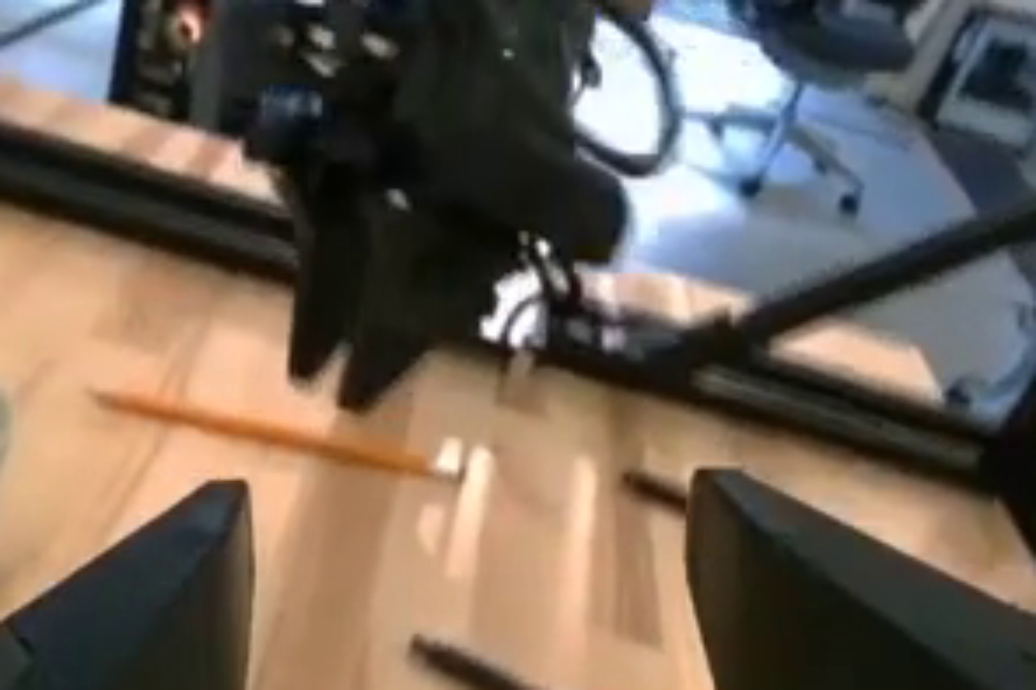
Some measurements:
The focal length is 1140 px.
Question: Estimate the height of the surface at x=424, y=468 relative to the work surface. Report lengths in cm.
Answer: It's 0.0 centimetres up.

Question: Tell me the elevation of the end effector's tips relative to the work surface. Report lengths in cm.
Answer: The tips are 26.9 centimetres up.

